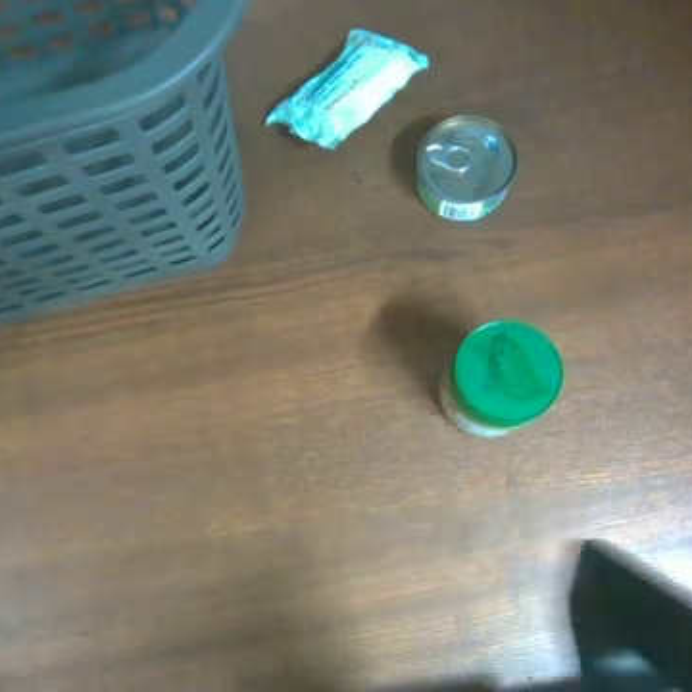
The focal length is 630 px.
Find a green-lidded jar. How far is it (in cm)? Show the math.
Position in the image: (504, 375)
Edges: (450, 376), (564, 376)
Size in pixels = 564 - 450 = 114 px
True size ≈ 6.8 cm
Depth = focal length × true size / size in pixels = 630 × 6.8 / 114 = 37.6 cm
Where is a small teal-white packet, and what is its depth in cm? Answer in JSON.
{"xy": [348, 87], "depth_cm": 50.6}
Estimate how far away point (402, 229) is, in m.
0.508
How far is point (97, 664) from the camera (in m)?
0.457
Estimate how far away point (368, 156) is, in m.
0.528
